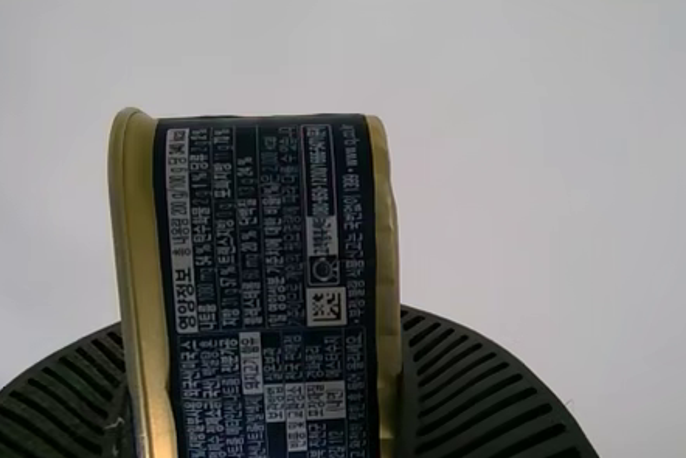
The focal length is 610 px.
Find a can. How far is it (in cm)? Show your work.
Position in the image: (255, 225)
Edges: (127, 349), (399, 325)
Size in pixels = √((399 − 127)² + (349 − 325)²) = 273 px
True size ≈ 4.7 cm
Depth = focal length × true size ÷ size in pixels = 610 × 4.7 ÷ 273 = 10.5 cm
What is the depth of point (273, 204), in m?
0.101
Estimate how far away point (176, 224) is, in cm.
10.0
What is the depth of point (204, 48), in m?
0.606
